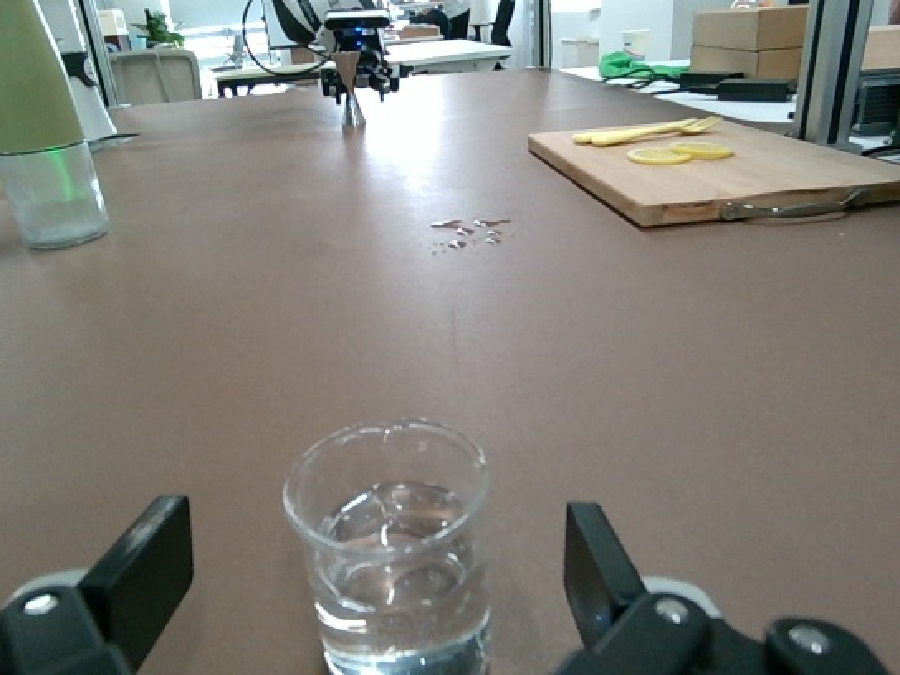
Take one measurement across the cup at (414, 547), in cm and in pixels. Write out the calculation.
Real span ≈ 5.1 cm
Edge pixels: (306, 547), (482, 547)
Span in pixels = 482 − 306 = 176 px
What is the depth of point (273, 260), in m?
0.47
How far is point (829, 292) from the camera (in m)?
0.36
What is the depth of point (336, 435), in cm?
26.4
